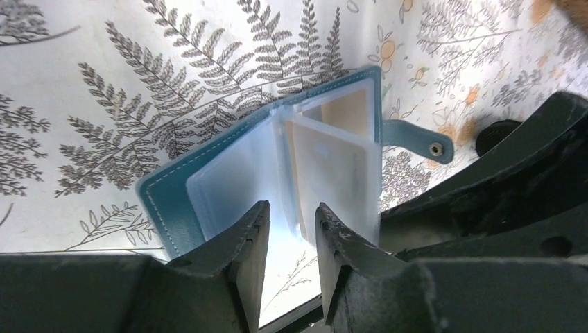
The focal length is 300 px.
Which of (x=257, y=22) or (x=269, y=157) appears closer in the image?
(x=257, y=22)

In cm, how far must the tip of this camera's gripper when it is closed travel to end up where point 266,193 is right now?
2.5

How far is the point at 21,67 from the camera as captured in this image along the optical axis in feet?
0.328

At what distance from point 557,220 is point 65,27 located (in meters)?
0.188

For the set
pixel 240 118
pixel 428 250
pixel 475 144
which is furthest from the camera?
pixel 475 144

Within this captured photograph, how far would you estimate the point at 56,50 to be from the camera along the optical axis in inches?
4.06

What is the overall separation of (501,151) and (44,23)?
191mm

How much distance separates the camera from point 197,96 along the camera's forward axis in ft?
0.447

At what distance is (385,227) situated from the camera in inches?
6.14

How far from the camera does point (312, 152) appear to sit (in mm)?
154

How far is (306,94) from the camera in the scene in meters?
0.164

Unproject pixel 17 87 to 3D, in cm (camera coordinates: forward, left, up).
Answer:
(10.1, 9.5, 2.8)

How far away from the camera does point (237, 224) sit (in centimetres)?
10.8

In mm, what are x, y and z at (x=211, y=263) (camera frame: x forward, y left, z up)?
(72, 20, -23)

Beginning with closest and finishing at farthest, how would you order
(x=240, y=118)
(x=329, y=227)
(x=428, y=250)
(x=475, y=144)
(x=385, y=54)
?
(x=329, y=227) → (x=428, y=250) → (x=240, y=118) → (x=385, y=54) → (x=475, y=144)

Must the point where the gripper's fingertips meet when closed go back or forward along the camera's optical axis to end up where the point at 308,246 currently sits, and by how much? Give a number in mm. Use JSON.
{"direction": "forward", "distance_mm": 74}

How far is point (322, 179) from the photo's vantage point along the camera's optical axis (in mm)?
155

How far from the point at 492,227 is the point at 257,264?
123 mm

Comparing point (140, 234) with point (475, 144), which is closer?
point (140, 234)

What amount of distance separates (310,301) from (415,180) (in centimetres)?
14.4

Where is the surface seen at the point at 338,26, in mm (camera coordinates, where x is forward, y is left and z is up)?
(163, -23, 79)

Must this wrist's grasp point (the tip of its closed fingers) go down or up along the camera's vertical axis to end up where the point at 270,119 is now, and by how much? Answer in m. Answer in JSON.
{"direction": "up", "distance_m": 0.045}

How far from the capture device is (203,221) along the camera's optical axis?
138 millimetres

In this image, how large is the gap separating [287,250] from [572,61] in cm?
44.3

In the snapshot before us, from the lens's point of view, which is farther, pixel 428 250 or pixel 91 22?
pixel 428 250

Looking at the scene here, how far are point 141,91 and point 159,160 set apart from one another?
0.105ft

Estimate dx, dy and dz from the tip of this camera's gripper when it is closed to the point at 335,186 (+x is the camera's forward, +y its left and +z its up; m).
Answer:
(0.001, -0.023, 0.010)
